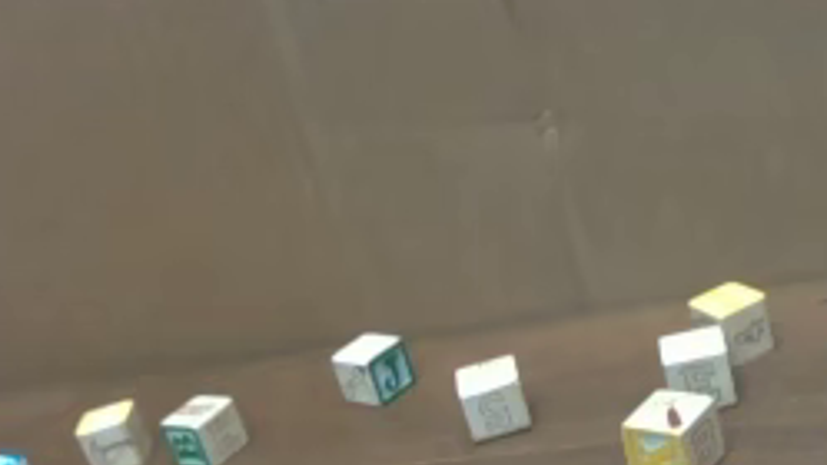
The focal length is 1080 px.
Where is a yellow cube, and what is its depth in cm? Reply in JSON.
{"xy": [675, 430], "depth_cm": 44.7}
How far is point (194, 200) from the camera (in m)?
0.703
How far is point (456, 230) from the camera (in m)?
0.659
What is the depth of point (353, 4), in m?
0.607
